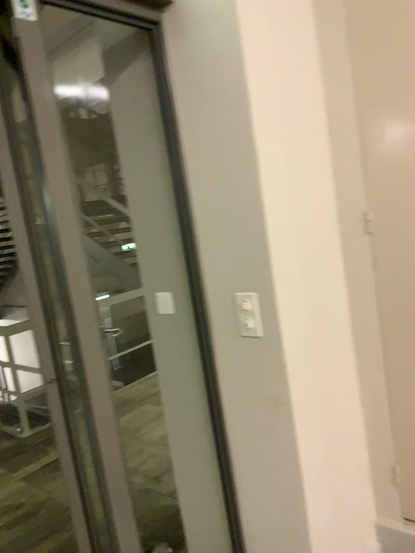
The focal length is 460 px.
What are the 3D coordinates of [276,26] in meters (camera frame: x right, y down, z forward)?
(0.20, -0.71, 1.33)

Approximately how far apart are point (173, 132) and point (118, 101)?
0.95 feet

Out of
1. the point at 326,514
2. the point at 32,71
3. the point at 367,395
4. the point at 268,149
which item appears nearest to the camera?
the point at 32,71

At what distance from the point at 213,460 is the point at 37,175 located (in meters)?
1.19

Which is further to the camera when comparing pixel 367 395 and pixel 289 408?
pixel 367 395

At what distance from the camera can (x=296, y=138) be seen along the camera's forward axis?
4.61ft

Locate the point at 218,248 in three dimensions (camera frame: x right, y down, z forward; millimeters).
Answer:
(38, -72, 1492)

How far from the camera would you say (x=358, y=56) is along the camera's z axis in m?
1.53

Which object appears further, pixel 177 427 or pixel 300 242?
pixel 177 427

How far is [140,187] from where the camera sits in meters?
1.70

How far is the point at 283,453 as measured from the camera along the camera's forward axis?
4.82 ft

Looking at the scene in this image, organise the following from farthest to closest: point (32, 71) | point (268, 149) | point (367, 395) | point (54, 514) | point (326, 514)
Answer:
1. point (54, 514)
2. point (367, 395)
3. point (326, 514)
4. point (268, 149)
5. point (32, 71)

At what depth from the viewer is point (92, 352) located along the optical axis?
1.24m

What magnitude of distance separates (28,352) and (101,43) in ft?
9.22

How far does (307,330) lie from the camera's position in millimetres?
1415

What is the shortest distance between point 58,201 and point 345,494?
4.34 feet

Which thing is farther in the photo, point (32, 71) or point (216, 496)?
point (216, 496)

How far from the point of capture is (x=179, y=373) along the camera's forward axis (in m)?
1.75

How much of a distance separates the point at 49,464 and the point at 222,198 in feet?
8.00

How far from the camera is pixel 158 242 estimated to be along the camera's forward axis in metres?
1.68

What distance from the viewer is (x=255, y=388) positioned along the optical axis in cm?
150

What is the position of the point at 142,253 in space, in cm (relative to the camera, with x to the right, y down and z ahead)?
(-24, -7, 173)

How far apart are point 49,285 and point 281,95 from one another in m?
0.86
